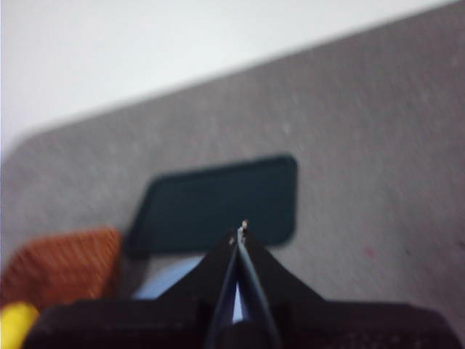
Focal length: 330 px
fingertip plane to the black tray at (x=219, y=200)	0.343 meters
the black tray left/right of gripper	left
